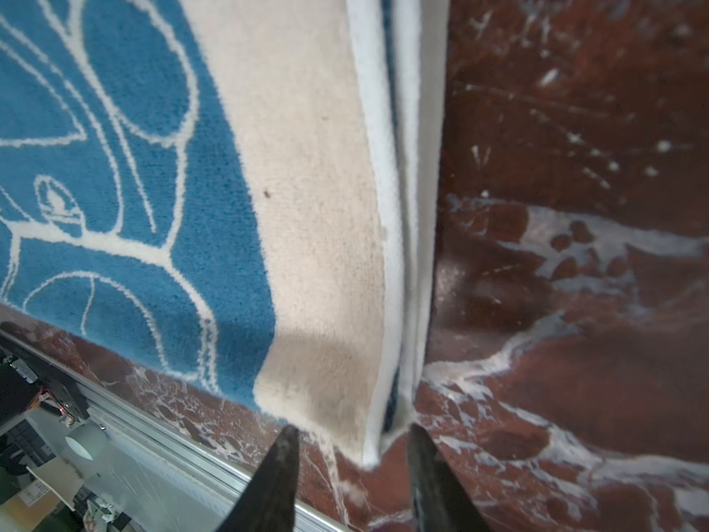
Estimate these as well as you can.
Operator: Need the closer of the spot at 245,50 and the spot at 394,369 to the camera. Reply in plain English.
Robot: Of the spot at 245,50 and the spot at 394,369, the shallower in depth is the spot at 245,50.
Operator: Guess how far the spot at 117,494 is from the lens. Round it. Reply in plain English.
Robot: The spot at 117,494 is at a depth of 60 centimetres.
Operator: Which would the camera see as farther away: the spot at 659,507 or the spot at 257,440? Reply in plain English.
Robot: As for the spot at 659,507 and the spot at 257,440, the farther away is the spot at 257,440.
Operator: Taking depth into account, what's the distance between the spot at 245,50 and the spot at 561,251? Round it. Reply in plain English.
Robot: Measured in 3D, the distance from the spot at 245,50 to the spot at 561,251 is 10 centimetres.
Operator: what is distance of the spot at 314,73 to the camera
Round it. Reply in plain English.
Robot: The camera is separated from the spot at 314,73 by 7 centimetres.
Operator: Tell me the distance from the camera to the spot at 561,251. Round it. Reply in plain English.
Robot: From where the picture was taken, the spot at 561,251 is about 9 centimetres away.
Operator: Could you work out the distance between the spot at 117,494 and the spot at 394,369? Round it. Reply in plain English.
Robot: The vector from the spot at 117,494 to the spot at 394,369 has a length of 80 centimetres.
